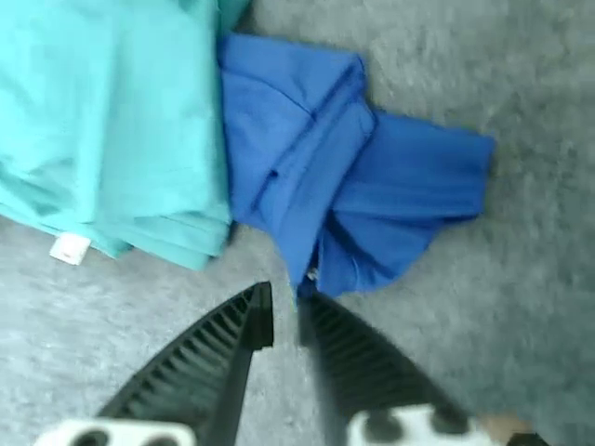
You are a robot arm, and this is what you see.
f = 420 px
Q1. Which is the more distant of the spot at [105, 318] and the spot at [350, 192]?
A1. spot at [105, 318]

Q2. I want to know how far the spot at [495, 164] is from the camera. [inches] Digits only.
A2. 8.1

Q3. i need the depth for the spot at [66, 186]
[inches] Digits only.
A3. 8.7

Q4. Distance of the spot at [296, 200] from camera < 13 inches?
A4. Yes

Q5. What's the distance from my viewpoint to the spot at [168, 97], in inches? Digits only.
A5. 7.7

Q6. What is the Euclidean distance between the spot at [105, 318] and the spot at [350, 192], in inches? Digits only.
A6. 6.6

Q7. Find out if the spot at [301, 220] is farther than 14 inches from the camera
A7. No

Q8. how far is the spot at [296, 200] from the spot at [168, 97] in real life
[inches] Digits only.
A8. 3.0

